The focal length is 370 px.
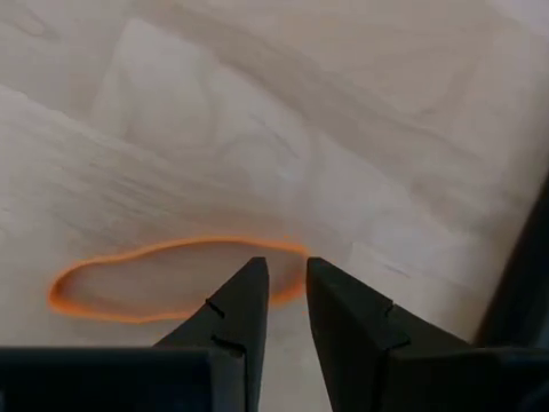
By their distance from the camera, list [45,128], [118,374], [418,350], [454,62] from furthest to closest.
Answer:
[454,62], [45,128], [418,350], [118,374]

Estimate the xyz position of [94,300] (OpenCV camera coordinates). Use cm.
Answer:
(-5.3, 2.8, 10.5)

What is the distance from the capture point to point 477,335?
0.14m

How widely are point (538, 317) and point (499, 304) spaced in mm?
11

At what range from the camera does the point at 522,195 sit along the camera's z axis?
0.449ft

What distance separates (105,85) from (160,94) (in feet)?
0.05

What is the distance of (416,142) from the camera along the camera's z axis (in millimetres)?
126

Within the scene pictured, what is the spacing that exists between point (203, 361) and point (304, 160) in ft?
0.29

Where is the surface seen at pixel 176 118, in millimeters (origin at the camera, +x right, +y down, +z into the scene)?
(-29, -26, 107)

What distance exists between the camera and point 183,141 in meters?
0.11

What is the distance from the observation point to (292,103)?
0.376ft

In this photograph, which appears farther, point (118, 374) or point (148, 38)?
point (148, 38)

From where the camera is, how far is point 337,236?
0.12 meters

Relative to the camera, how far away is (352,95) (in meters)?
0.12

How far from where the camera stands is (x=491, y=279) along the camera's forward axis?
0.14 metres

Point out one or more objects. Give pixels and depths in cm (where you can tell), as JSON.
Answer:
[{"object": "tabletop", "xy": [18, 149], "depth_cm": 9.7}, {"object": "orange band", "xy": [110, 280]}]

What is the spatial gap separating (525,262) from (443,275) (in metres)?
0.03

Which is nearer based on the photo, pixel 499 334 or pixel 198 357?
pixel 198 357
